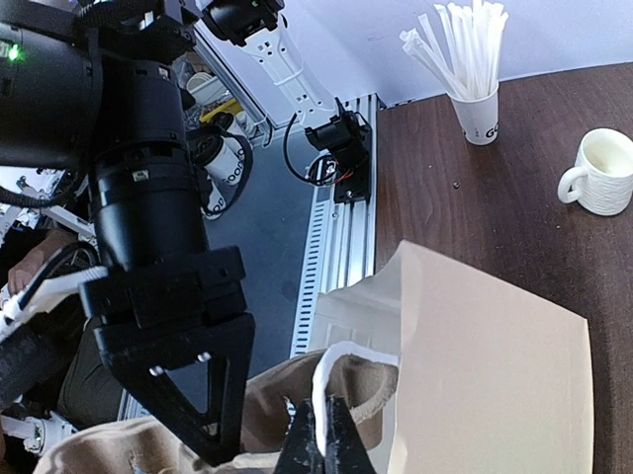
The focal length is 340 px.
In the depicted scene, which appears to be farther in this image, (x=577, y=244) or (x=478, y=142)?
(x=478, y=142)

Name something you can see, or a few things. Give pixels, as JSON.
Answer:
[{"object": "white mug", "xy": [603, 173]}, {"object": "tan paper bag", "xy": [495, 375]}]

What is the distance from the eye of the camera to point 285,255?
2.000ft

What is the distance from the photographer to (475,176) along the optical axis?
51.0 centimetres

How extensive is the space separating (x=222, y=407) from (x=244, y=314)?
4.6 centimetres

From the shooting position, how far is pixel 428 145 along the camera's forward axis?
588 mm

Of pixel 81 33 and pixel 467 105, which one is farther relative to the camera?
pixel 467 105

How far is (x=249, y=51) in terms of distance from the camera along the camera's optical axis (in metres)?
0.39

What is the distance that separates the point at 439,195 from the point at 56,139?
51.9cm

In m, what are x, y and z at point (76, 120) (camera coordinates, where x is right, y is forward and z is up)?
(-0.092, 0.098, 0.043)

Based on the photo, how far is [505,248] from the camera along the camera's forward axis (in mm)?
427

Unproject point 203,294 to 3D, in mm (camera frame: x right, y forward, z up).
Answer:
(-45, 122, -23)

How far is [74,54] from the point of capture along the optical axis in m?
0.09

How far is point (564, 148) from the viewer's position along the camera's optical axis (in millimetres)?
449

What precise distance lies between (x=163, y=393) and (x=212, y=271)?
5.7 cm

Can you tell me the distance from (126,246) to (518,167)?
54.9 centimetres

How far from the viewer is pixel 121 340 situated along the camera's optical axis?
10.6cm

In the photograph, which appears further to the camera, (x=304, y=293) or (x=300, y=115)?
(x=304, y=293)
